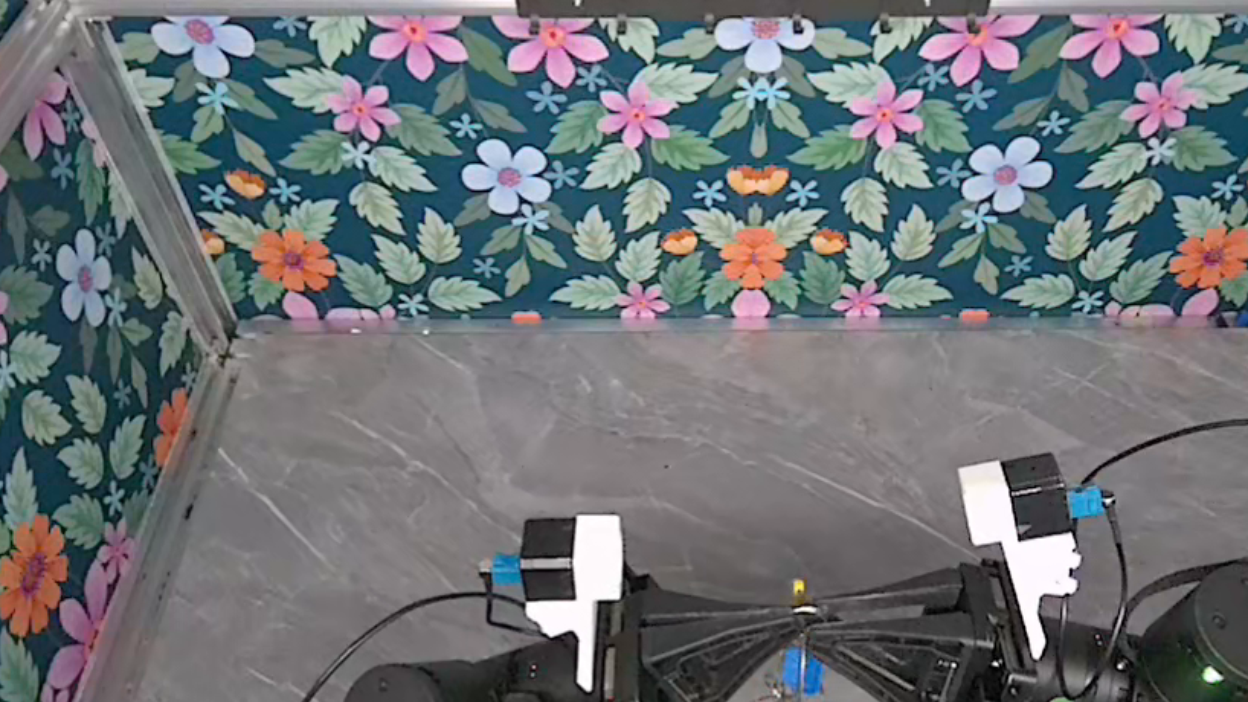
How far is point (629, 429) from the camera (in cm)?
114.1
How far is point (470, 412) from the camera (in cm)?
116.3
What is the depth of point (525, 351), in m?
1.215
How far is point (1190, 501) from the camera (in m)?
1.087
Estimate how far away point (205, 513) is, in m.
1.087
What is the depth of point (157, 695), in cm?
95.7
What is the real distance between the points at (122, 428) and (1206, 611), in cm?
100.6
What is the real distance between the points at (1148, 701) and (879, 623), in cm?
13.4
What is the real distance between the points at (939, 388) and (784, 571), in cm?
28.7
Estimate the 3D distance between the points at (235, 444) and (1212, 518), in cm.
96.8
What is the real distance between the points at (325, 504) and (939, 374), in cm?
64.5
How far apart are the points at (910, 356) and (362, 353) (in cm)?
59.7
